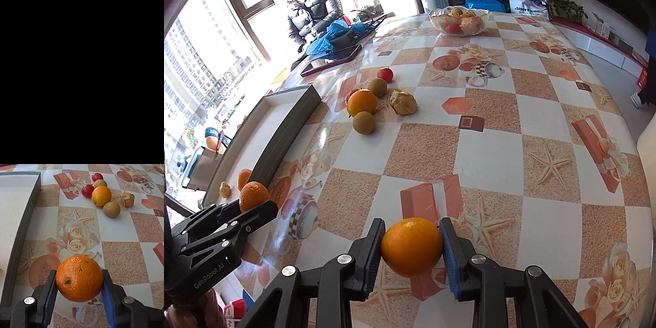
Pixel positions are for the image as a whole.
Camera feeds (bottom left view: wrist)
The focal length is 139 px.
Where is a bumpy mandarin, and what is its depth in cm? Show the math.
Location: (79, 278)
Edges: (55, 278), (103, 278)
Span in the image = 103 - 55 = 48 px
Physical span ≈ 3.6 cm
Distance from the camera = focal length × physical span / span in the image = 139 × 3.6 / 48 = 10.4 cm
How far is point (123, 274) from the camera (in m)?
0.171
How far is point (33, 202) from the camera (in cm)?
20.3
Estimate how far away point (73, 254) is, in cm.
17.9
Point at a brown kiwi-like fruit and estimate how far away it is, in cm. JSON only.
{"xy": [111, 209], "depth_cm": 20.9}
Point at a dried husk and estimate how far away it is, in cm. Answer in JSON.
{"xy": [127, 199], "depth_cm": 22.8}
